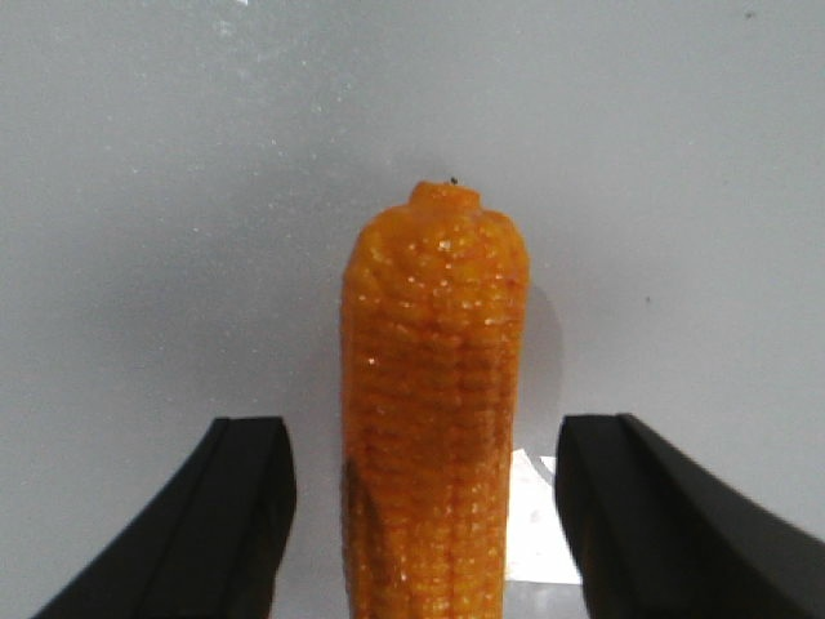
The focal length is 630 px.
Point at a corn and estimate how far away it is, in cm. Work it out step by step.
Pixel: (433, 299)
Edge pixels: (343, 400), (513, 400)
Apparent size = 513 - 343 = 170 px
Physical size ≈ 3.9 cm
Distance = focal length * physical size / apparent size = 630 * 3.9 / 170 = 14.5 cm
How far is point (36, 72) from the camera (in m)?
0.186
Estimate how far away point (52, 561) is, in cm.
18.7
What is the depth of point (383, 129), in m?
0.182
